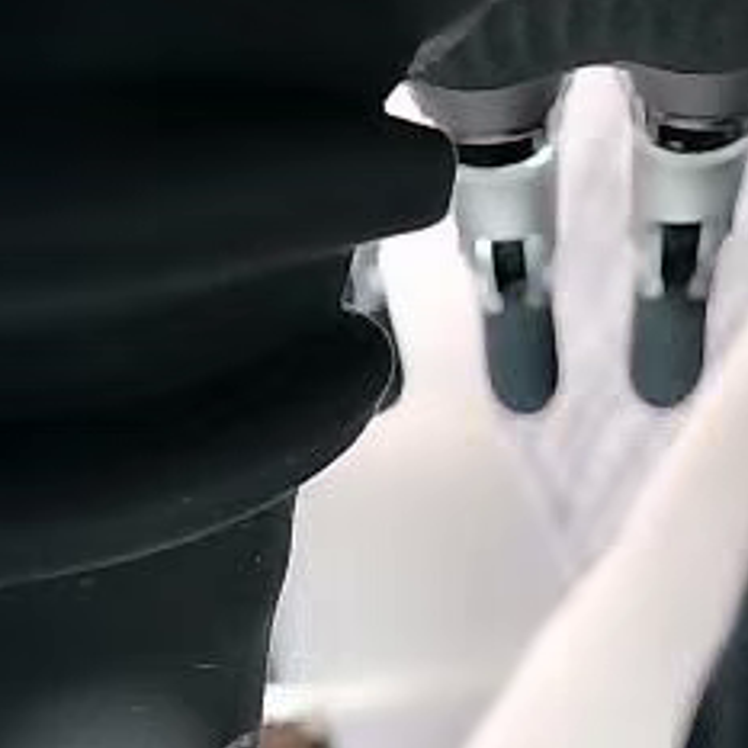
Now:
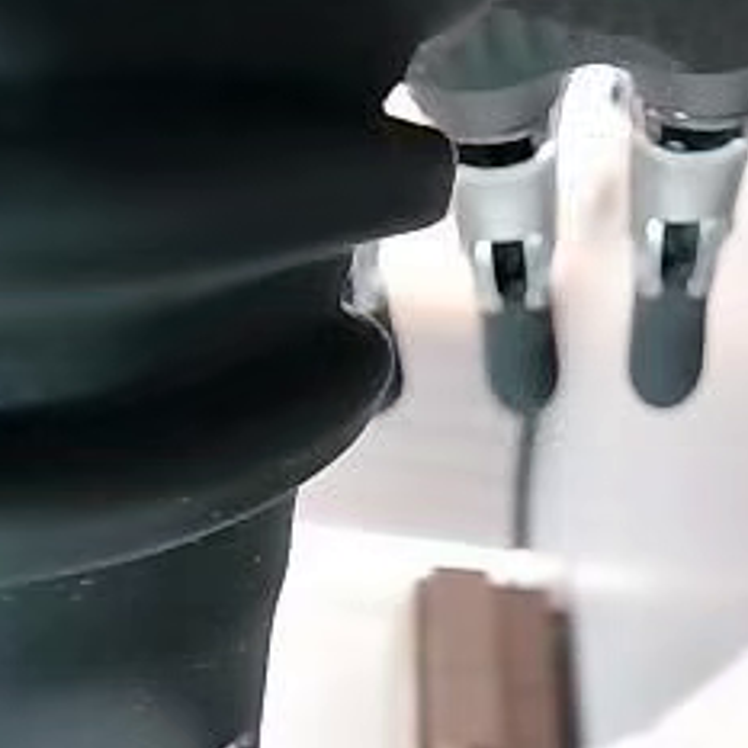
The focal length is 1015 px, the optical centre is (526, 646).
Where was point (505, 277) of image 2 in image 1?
on the gripper
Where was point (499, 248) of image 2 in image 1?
on the gripper
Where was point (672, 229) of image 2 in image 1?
on the gripper
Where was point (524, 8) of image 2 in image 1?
on the gripper
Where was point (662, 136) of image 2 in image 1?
on the gripper
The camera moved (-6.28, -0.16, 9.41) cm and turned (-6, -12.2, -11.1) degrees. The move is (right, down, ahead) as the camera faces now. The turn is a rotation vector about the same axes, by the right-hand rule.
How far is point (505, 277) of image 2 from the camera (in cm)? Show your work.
Match in image 1: it moves with the camera, so can't triangulate
Depth by eye ≈ 15.6 cm
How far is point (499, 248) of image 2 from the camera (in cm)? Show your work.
Match in image 1: it moves with the camera, so can't triangulate
Depth by eye ≈ 15.1 cm
